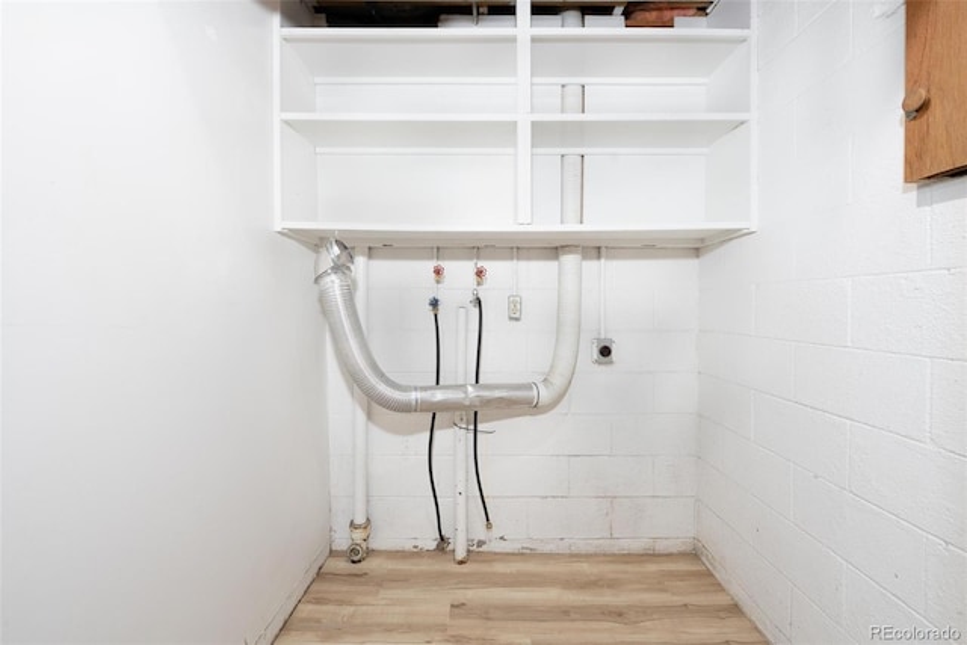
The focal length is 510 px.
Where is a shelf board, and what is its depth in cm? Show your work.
Pixel: (515, 236)
Opposite edges: (280, 231), (751, 231)
Size in the image = 751 - 280 = 471 px
Physical size: about 198.4 cm
Depth = focal length * physical size / size in the image = 510 * 198.4 / 471 = 214.8 cm
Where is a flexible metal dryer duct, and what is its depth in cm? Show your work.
Pixel: (464, 391)
Opposite edges: (334, 340), (576, 358)
Size in the image = sqrt((576 - 334)^2 + (358 - 340)^2) = 243 px
Physical size: about 103.7 cm
Depth = focal length * physical size / size in the image = 510 * 103.7 / 243 = 217.6 cm
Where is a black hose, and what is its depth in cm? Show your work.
Pixel: (476, 429)
Opposite edges: (479, 296), (488, 526)
Size in the image = sqrt((488 - 479)^2 + (526 - 296)^2) = 230 px
Physical size: about 106.3 cm
Depth = focal length * physical size / size in the image = 510 * 106.3 / 230 = 235.7 cm
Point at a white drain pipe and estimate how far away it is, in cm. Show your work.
Pixel: (361, 431)
Opposite edges: (358, 561), (361, 246)
Size in the image = sqrt((361 - 358)^2 + (561 - 246)^2) = 315 px
Physical size: about 143.6 cm
Depth = focal length * physical size / size in the image = 510 * 143.6 / 315 = 232.5 cm
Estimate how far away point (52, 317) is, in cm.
117.6
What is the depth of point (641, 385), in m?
2.400
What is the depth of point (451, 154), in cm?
231.3
